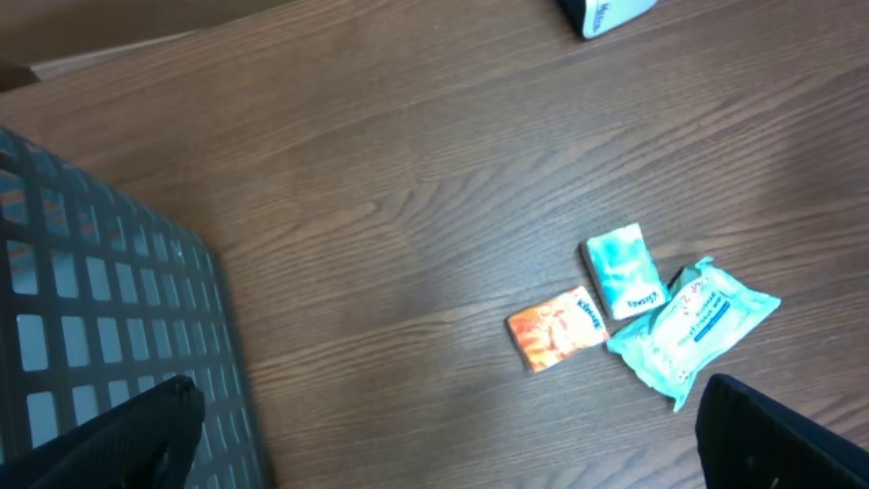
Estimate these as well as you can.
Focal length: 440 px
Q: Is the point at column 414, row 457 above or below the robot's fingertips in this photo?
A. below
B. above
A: A. below
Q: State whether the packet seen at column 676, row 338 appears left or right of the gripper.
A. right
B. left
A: A. right
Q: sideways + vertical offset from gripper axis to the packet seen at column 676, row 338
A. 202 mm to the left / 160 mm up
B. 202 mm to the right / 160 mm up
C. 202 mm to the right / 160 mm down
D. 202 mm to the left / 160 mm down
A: C. 202 mm to the right / 160 mm down
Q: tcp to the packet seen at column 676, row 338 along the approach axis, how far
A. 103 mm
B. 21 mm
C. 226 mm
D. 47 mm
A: C. 226 mm
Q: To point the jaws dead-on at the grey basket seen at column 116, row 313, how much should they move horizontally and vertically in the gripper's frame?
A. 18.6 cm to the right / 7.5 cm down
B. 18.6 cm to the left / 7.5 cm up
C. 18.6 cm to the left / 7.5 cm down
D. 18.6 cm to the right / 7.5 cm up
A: C. 18.6 cm to the left / 7.5 cm down
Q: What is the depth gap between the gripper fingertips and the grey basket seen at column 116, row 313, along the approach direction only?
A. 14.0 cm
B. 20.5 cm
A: A. 14.0 cm
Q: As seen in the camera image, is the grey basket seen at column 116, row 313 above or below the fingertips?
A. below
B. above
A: B. above
